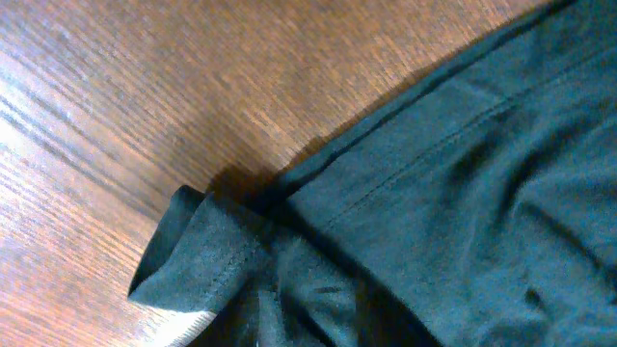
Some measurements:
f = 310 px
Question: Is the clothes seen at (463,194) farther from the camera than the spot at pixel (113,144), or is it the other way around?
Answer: The clothes seen at (463,194)

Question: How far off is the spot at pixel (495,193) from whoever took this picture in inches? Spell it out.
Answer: Five inches

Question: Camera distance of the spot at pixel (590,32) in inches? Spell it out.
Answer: Five inches

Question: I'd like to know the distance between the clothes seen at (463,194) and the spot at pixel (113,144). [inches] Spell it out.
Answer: Six inches

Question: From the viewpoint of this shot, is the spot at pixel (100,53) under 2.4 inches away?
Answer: No

